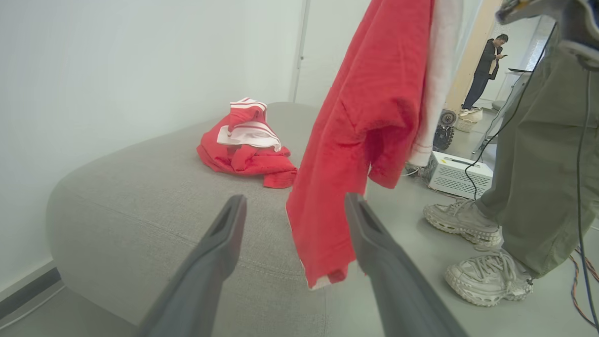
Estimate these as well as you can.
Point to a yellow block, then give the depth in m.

The camera can't see the yellow block from here.

Point to a white box, then give the depth in m.

(x=459, y=174), 1.233m

